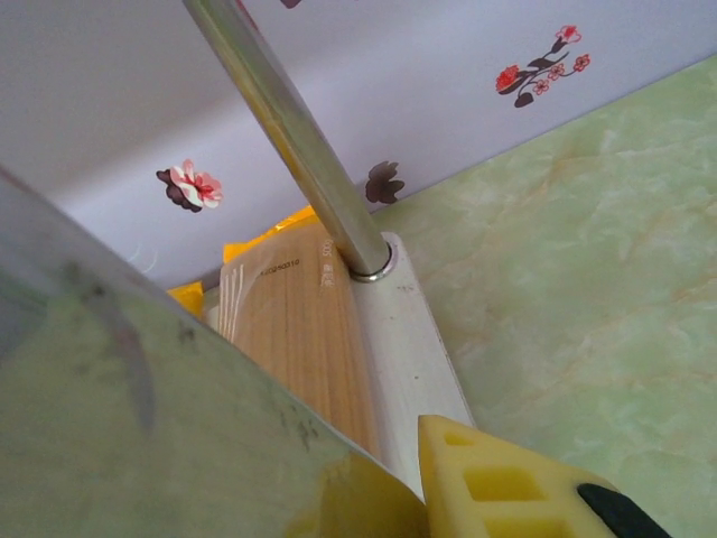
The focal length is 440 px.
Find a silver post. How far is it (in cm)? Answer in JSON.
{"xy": [250, 62], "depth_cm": 16.1}
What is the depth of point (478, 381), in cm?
25.9
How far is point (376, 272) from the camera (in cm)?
24.1
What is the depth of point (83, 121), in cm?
26.6
